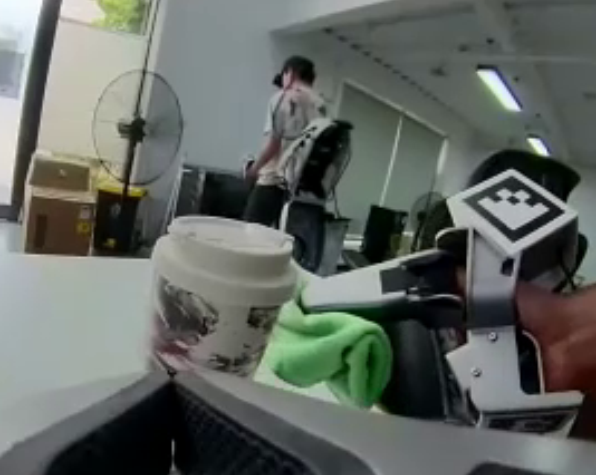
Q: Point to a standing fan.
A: (139, 119)
